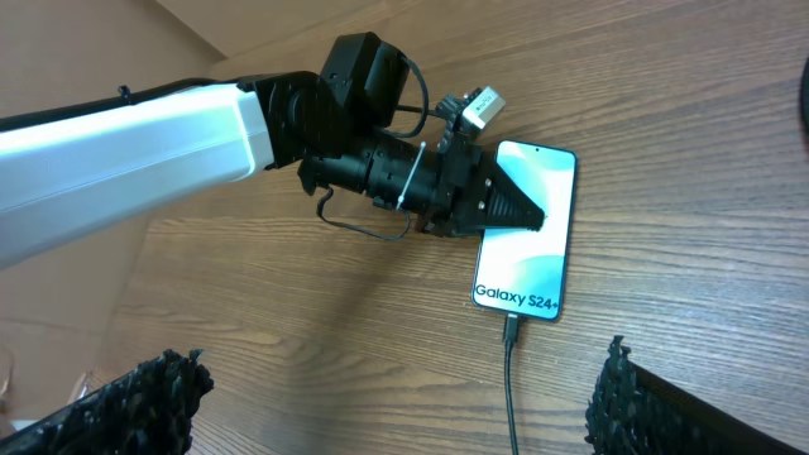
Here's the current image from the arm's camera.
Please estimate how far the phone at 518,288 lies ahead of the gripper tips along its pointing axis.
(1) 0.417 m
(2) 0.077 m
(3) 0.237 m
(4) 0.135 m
(3)
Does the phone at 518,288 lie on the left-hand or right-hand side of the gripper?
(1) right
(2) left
(1)
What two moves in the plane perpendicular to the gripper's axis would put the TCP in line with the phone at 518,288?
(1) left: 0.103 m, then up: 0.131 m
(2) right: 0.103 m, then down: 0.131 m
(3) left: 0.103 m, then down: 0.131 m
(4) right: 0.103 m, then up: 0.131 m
(2)
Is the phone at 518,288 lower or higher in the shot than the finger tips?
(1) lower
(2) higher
(2)
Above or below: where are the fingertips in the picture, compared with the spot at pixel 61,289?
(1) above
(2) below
(2)
